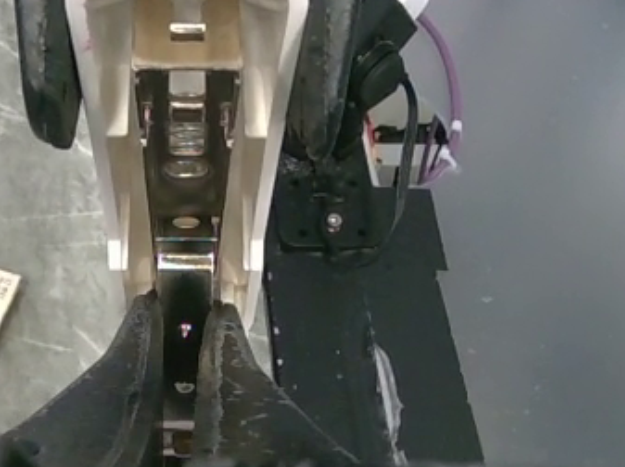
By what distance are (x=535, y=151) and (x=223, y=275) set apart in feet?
1.589

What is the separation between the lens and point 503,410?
1.496ft

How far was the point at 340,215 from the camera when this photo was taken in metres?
0.495

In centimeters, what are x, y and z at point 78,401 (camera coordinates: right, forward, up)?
(-3.0, 9.0, -2.1)

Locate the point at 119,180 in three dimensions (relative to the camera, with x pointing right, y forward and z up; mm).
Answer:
(-30, 110, 8)

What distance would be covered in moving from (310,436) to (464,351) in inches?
15.89

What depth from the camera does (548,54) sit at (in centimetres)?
64.0

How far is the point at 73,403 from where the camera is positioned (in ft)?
0.292

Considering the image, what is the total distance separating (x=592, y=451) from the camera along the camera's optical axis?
1.495 feet

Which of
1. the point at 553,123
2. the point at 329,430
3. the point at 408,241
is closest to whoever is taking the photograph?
the point at 329,430

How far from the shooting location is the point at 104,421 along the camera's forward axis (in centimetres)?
8.4

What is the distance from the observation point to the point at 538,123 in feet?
1.949

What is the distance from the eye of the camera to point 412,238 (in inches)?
20.00

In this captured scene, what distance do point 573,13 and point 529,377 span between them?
36.4 cm

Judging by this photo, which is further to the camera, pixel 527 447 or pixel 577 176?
pixel 577 176

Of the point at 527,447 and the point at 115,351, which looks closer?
the point at 115,351

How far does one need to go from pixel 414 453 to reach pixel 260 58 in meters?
0.371

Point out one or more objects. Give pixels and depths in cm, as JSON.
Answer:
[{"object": "stapler", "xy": [182, 267], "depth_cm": 13.2}]
